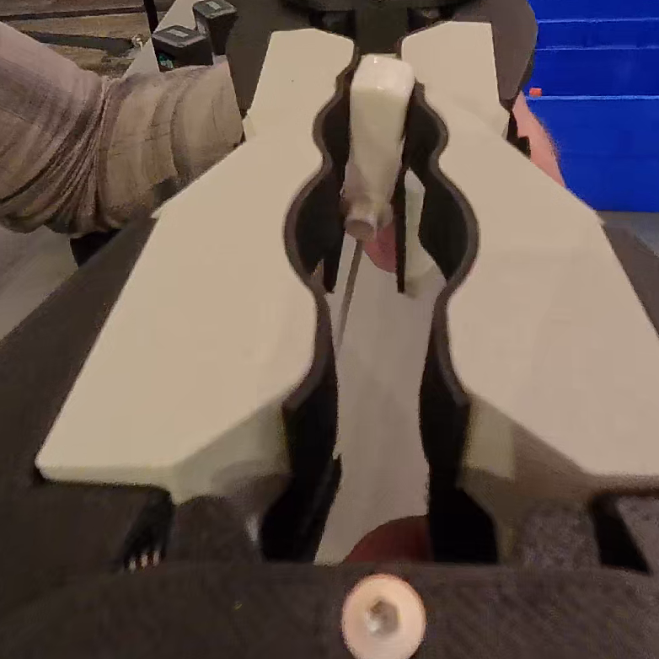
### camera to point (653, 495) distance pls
Approximately 0.067 m.

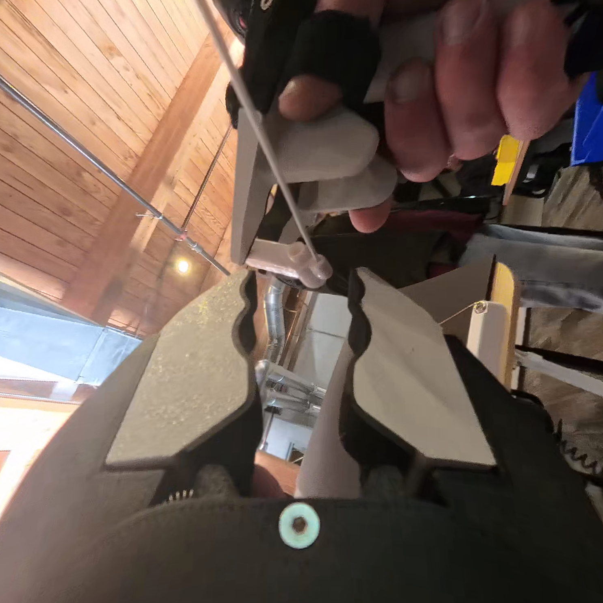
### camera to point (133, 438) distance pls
Approximately 0.065 m.

